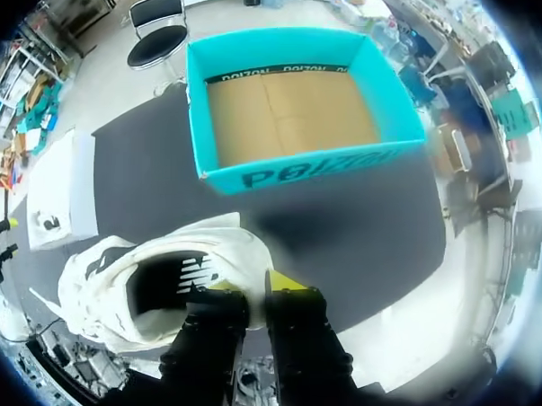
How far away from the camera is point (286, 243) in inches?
14.82

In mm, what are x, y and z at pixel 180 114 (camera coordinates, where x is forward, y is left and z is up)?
(381, 214, 212)

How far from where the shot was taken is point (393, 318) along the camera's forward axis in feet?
3.610

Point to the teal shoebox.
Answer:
[311,166]

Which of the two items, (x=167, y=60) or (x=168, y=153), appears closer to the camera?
(x=168, y=153)

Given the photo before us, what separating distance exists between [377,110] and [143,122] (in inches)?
23.23

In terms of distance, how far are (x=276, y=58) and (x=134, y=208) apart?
18.90 inches

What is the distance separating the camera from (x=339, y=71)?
16.12 inches

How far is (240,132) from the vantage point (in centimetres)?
37.8

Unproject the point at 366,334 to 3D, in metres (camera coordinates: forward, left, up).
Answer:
(1.068, -0.754, -1.012)

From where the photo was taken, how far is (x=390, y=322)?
3.594ft

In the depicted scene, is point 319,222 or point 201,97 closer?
point 201,97

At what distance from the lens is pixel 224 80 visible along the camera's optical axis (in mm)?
384

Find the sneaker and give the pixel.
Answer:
[132,287]

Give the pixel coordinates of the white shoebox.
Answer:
[63,189]

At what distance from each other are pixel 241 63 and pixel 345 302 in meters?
0.596

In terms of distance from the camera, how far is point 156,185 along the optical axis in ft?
1.199

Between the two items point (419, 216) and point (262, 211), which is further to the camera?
point (419, 216)

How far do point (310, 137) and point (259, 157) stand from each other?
121 mm

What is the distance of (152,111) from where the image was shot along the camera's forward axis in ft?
1.237
